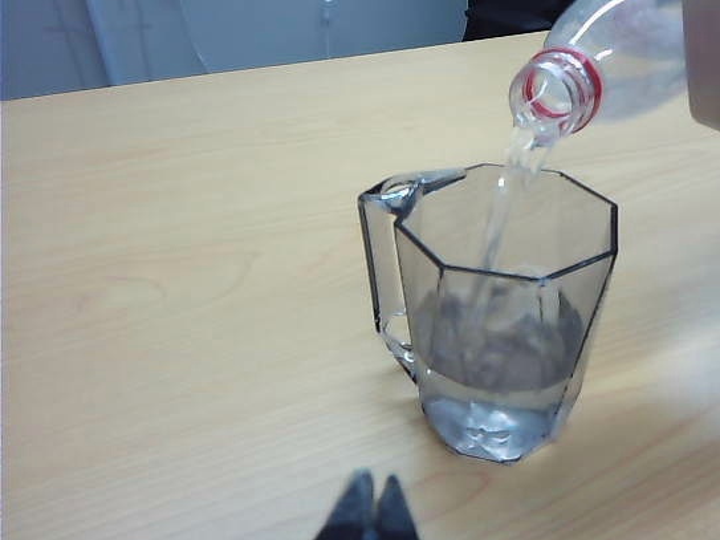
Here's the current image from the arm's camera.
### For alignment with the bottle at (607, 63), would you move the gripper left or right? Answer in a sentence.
To center on the bottle at (607, 63), the arm must translate right.

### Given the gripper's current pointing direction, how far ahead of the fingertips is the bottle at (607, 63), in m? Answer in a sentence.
In the gripper's forward direction, the gap from the tips to the bottle at (607, 63) measures 0.165 meters.

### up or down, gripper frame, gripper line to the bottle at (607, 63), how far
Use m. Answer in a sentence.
Viewed through the wrist-mounted camera, the bottle at (607, 63) is displaced vertically from the gripper's boresight by 0.034 meters up.

